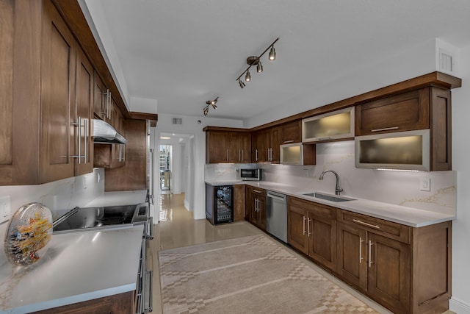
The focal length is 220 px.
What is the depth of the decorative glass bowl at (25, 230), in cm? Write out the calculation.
Edge pixels: (29, 203), (29, 265)
True size ≈ 32.2 cm
Size in the image = 265 - 203 = 62 px
Depth = focal length · true size / size in the image = 220 · 32.2 / 62 = 114.3 cm
